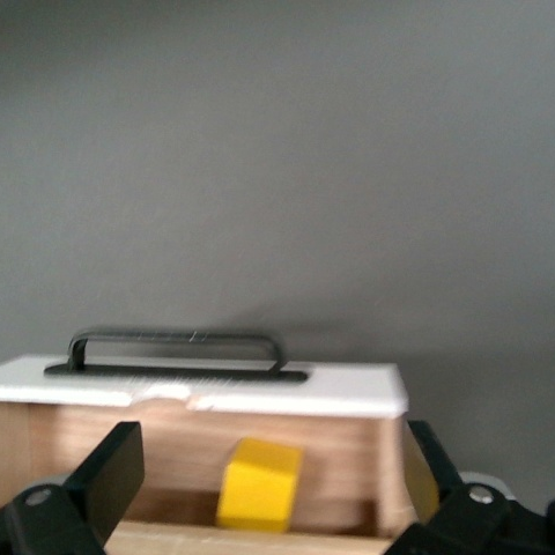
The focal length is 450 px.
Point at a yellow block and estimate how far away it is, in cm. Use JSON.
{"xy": [261, 473], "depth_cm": 33.0}
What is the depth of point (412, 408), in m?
0.472
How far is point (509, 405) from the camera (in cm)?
46.2
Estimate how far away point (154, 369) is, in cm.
34.6
